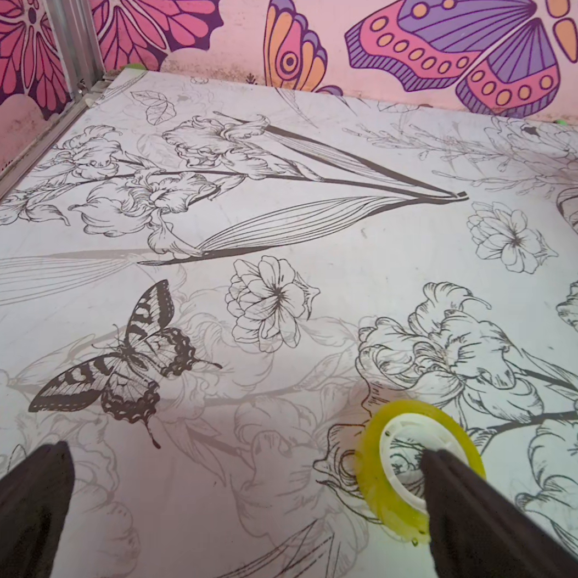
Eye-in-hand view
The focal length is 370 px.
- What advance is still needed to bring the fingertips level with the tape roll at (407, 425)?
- Estimated 0.053 meters.
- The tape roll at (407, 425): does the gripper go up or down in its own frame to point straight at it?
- Move down.
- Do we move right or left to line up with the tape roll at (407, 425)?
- Pretty sure it's right.
